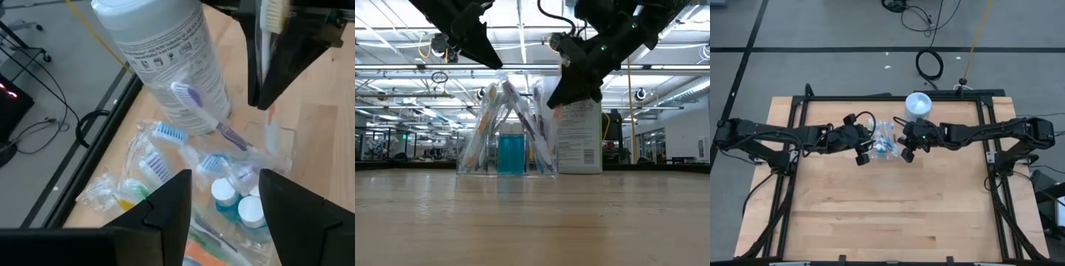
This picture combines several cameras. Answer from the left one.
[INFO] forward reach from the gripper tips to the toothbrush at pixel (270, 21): 8 centimeters.
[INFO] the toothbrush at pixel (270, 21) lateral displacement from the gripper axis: Right 3 centimeters.
